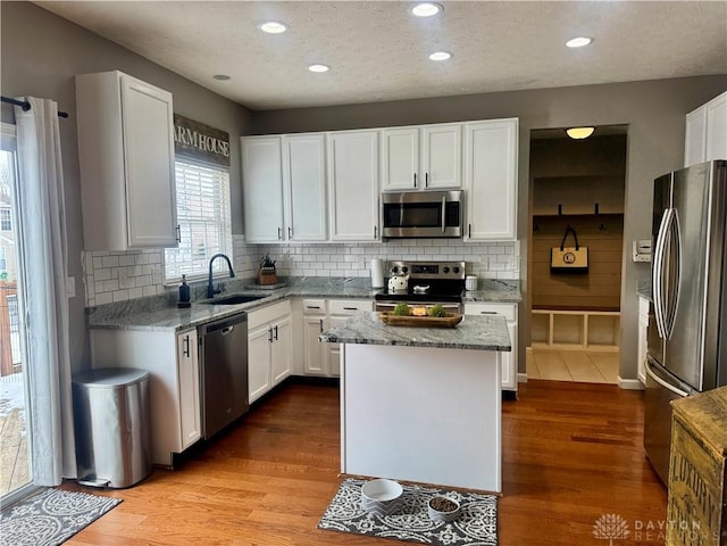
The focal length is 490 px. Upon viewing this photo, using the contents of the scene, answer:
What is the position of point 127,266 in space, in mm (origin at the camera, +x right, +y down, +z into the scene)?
(-1620, -43, 3340)

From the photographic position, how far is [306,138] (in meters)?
4.63

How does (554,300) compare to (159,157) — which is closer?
(159,157)

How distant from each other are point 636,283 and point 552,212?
1.89 meters

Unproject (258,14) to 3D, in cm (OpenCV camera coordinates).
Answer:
(-60, -148, 279)

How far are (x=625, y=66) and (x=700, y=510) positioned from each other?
3.57 metres

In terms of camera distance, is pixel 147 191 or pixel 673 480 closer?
pixel 673 480

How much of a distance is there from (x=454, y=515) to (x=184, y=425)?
169cm

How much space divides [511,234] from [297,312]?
2.06 metres

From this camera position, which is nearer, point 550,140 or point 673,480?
point 673,480

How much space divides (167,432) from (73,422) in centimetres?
51

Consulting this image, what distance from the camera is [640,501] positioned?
2566mm

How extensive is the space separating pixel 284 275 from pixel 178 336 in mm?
2298

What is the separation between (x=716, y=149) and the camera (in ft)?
11.6

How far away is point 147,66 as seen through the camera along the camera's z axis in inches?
138

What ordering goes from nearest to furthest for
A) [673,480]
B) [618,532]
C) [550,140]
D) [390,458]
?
[673,480] → [618,532] → [390,458] → [550,140]

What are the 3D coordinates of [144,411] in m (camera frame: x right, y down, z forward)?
(-1.28, 0.81, 2.85)

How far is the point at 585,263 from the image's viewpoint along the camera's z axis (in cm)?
608

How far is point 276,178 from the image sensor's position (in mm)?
4738

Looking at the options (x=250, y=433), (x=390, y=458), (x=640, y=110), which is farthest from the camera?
(x=640, y=110)

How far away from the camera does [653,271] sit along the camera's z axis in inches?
110

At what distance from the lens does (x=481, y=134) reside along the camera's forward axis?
4.21 m

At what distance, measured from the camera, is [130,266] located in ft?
11.0
